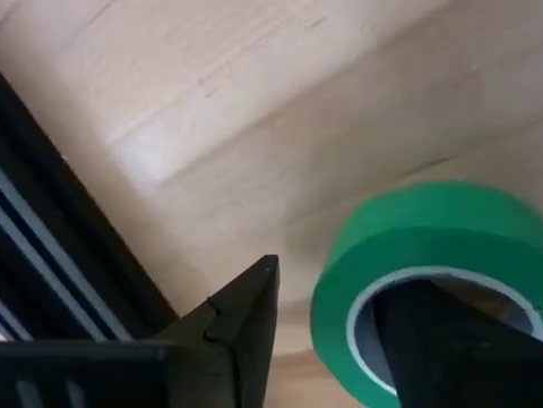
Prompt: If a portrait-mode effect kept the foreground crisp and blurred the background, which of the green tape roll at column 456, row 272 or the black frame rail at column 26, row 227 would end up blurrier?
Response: the black frame rail

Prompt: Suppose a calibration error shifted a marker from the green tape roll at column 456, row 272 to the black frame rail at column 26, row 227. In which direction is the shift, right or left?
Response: left

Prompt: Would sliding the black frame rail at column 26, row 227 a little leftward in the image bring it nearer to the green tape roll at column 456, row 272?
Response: no

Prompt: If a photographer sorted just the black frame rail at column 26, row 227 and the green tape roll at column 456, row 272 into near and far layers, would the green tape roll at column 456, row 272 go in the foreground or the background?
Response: the foreground

